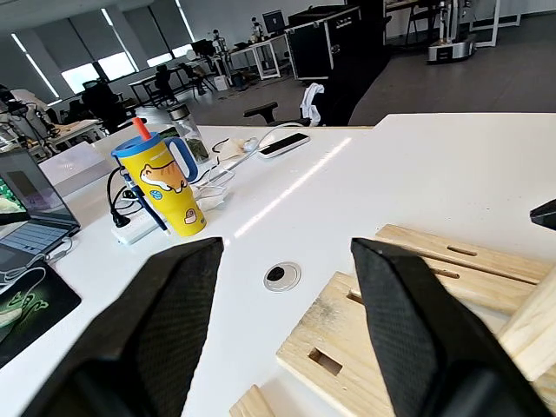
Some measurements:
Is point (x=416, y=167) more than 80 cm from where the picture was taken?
nope
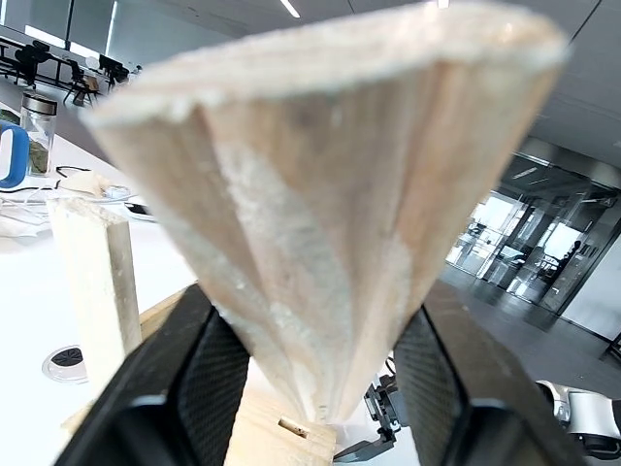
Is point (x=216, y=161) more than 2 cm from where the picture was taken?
yep
